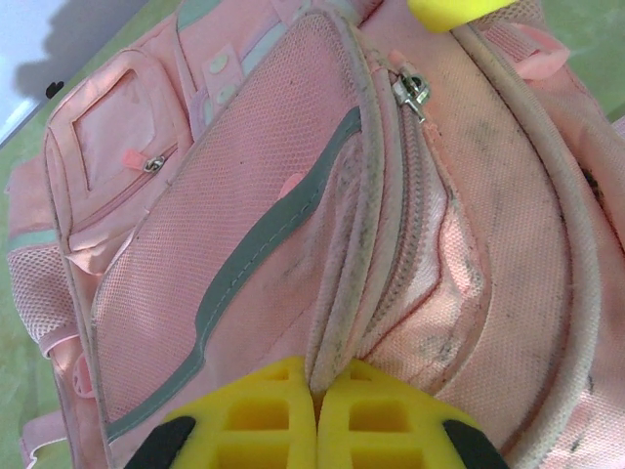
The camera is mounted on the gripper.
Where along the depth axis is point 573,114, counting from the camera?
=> I'd say 5.6 inches.
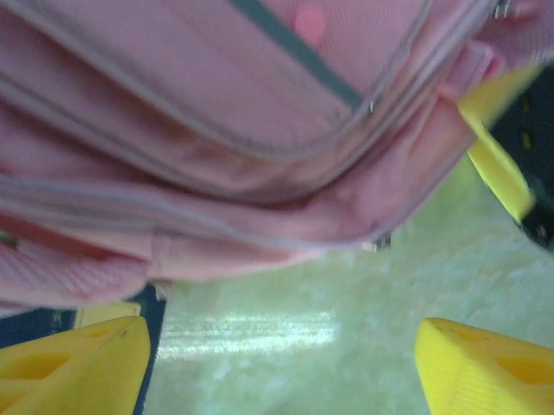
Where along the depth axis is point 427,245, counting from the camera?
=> I'd say 9.6 inches.
